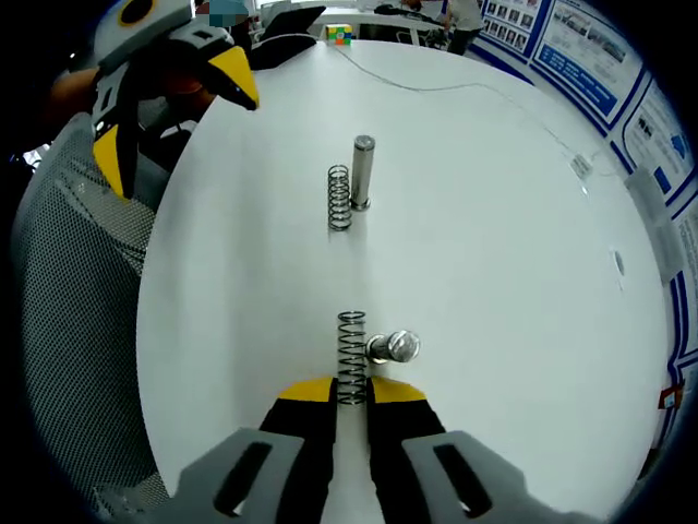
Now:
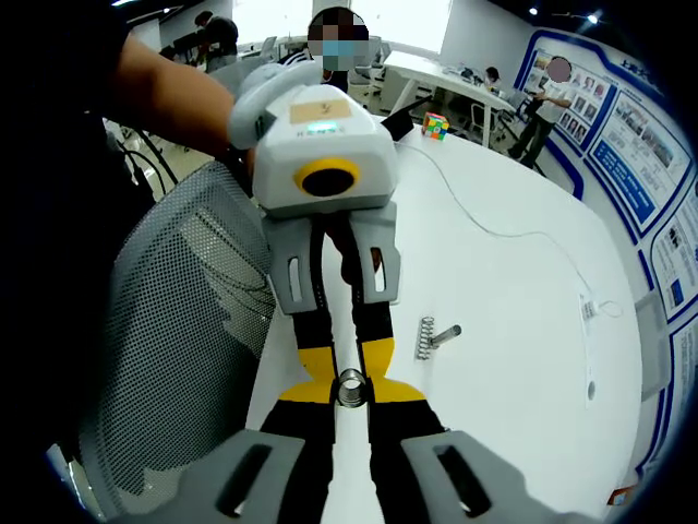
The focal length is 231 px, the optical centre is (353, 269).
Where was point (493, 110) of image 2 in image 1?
[420, 33]
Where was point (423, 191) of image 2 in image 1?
[324, 76]
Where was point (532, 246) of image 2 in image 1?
[482, 103]
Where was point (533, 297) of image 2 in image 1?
[503, 146]
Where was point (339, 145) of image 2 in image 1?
out of view
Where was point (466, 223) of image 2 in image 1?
[383, 87]
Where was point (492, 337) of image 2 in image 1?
[459, 187]
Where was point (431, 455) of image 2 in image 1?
on the gripper
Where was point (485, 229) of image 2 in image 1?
[412, 89]
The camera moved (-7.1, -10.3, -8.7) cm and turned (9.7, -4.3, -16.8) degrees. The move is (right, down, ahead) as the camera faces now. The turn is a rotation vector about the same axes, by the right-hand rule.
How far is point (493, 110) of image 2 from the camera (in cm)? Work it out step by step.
Match in image 1: (420, 33)
Lens distortion: too large to triangulate
Depth ≈ 144.5 cm
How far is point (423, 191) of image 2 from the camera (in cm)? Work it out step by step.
Match in image 1: (324, 76)
Lens distortion: too large to triangulate
Depth ≈ 39.2 cm
